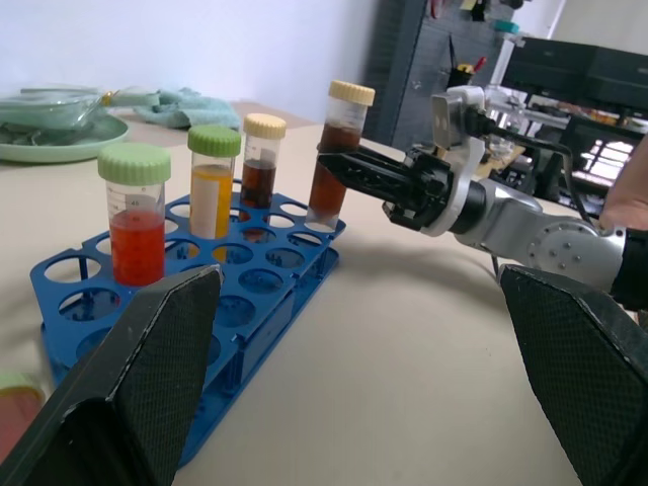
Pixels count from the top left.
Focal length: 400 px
Question: What's the distance to the point at (307, 372) from the camera position (cm)?
Answer: 24.3 centimetres

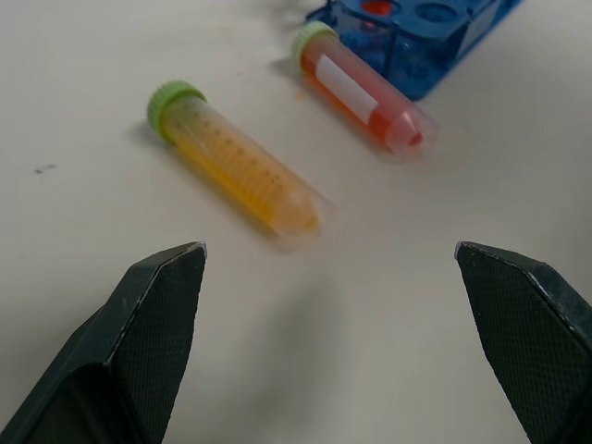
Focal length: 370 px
Question: What's the distance to the point at (293, 319) from the camera position (cm)?
Answer: 14.1 centimetres

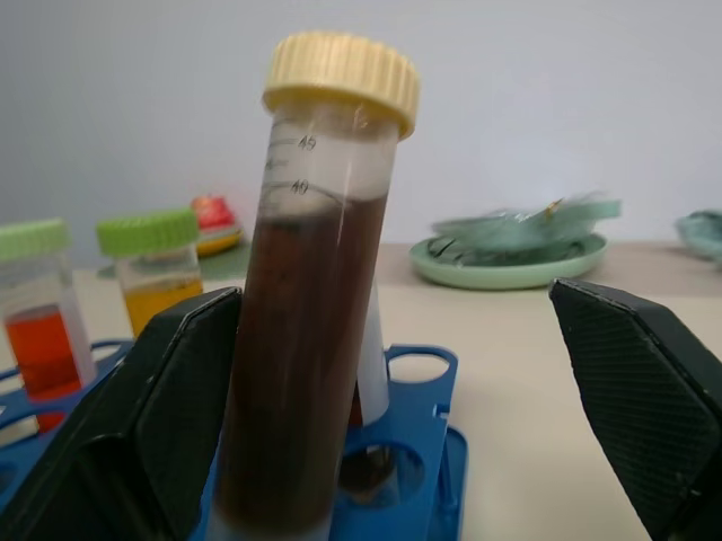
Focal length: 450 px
Question: What's the distance to the point at (693, 229) from the camera position (cm)?
Answer: 47.5 centimetres

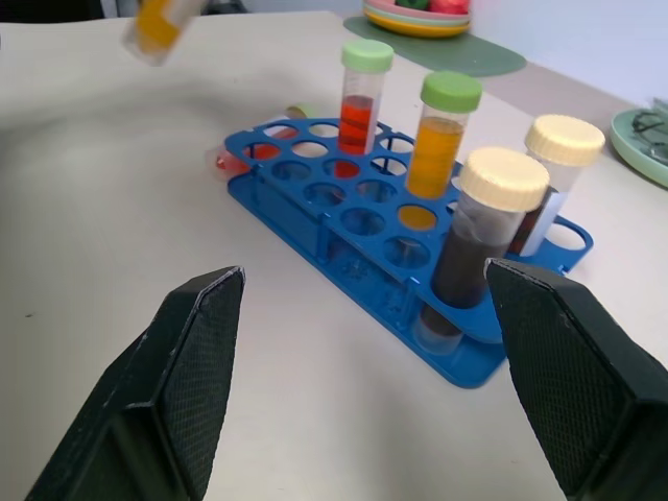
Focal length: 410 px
Question: What's the distance to the point at (645, 367) from the camera position (cm)?
Answer: 6.0 centimetres

